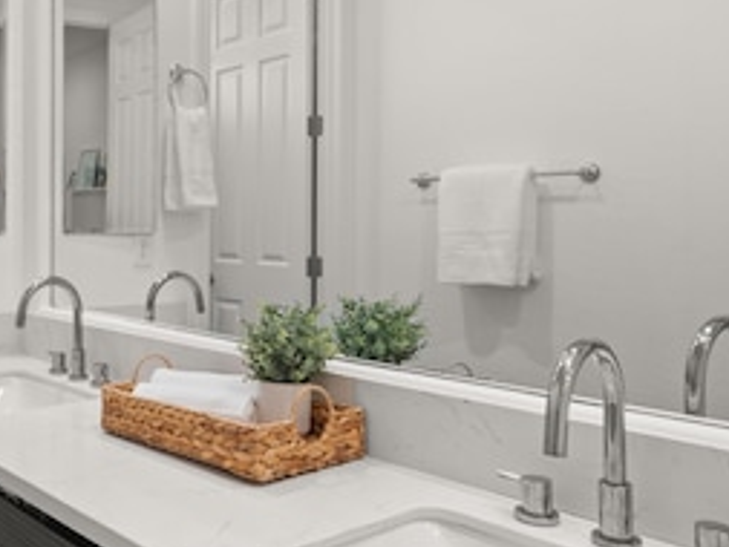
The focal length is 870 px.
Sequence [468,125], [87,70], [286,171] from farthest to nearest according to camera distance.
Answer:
[87,70] > [286,171] > [468,125]

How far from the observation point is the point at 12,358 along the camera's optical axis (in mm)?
2436

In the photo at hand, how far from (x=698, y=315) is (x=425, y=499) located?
46 cm

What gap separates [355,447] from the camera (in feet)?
5.12

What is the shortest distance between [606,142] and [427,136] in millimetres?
317

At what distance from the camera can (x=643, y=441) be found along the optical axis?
1272 mm

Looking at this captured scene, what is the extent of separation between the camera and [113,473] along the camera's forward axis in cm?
142

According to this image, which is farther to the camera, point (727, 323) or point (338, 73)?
point (338, 73)

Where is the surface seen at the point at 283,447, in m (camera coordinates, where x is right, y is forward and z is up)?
(-0.14, 1.44, -0.28)

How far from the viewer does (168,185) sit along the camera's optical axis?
6.96 ft

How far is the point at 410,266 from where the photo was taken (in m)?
1.62

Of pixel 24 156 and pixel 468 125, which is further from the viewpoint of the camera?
pixel 24 156

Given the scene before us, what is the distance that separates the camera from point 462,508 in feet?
4.41

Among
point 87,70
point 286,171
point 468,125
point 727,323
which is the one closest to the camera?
point 727,323

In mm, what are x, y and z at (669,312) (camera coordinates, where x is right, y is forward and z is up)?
(406, 1319, -49)

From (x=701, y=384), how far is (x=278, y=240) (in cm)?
86

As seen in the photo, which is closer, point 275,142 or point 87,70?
point 275,142

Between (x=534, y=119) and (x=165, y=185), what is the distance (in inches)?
40.6

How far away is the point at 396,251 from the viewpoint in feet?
5.36

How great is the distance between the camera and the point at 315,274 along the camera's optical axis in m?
1.77

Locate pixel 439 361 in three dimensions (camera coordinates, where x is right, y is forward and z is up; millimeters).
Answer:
(117, 1570, -148)

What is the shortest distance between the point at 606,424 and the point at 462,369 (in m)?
0.36

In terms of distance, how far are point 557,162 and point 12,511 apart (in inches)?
42.1
